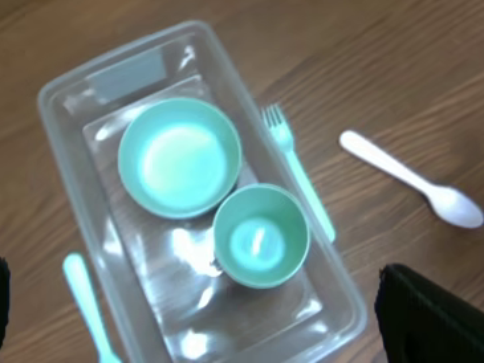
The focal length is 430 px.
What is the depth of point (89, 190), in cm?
42.9
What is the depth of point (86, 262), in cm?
45.3
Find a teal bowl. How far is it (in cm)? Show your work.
Pixel: (178, 156)
Edge pixels: (118, 158), (242, 158)
Size in the image = 242 - 118 = 124 px
True size: about 12.2 cm
Distance from the camera = focal length * true size / size in the image = 430 * 12.2 / 124 = 42.3 cm
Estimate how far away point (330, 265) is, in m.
0.349
